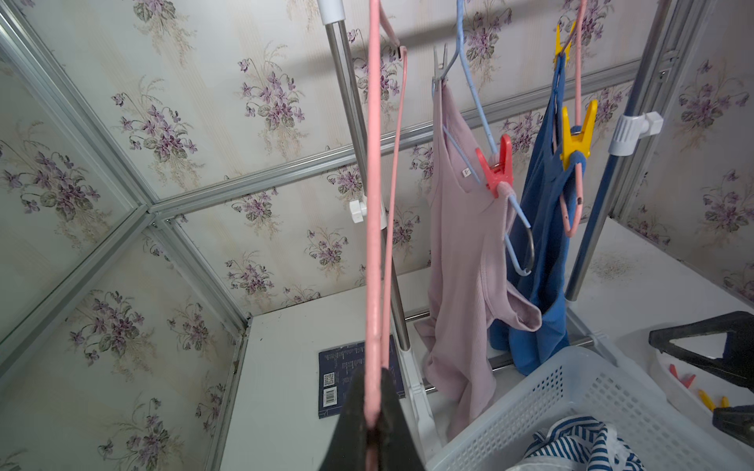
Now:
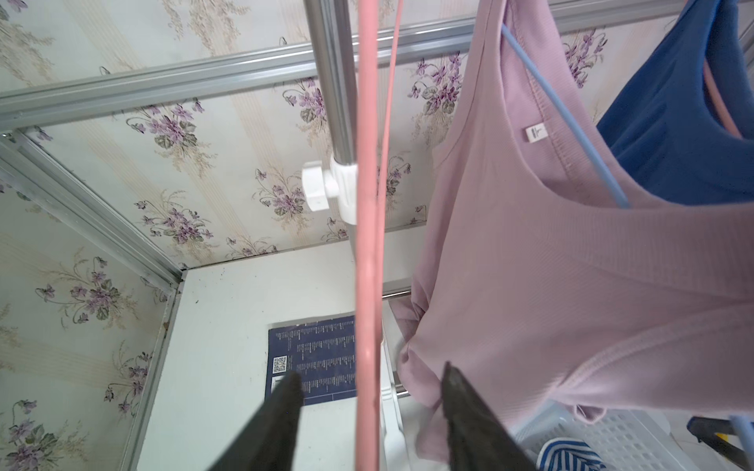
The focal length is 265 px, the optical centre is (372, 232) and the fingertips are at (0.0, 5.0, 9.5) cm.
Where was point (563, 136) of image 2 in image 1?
[477, 170]
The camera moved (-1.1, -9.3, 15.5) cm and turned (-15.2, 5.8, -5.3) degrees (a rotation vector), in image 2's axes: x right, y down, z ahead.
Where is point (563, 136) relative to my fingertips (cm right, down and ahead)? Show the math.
In image 1: (477, 170)
Lens distortion: small
Without the rotation = (477, 170) rotated by (15.2, -5.8, 5.3) degrees = (464, 103)
Disparity in x = 464 - 563 = -99 px
Pixels from centre = 464 - 372 = 92 px
Depth = (focal length * move right - pixels from centre * move ahead) / disparity = (265 * (-1.1) - 92 * 15.5) / (-99) = (-291.5 - 1426) / (-99) = -1717.5 / (-99) = 17.3 cm
Right of the camera ~ 12.5 cm
Down from the camera ~ -5.9 cm
From the fingertips = (right, down, depth) - fingertips = (12.5, -5.9, 17.3) - (0.0, 5.0, 9.5) = (12.5, -10.9, 7.8) cm
Is that point where the fingertips would close? no
